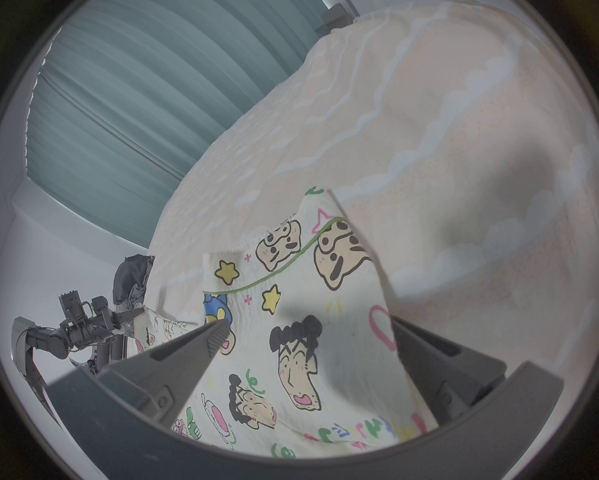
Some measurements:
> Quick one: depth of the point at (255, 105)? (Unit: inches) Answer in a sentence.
It's 28 inches away.
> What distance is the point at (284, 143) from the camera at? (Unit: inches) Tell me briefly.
Close to 9 inches.
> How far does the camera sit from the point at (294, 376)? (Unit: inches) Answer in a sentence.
It's 4 inches away.
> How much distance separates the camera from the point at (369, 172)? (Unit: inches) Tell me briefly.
Maybe 5 inches.
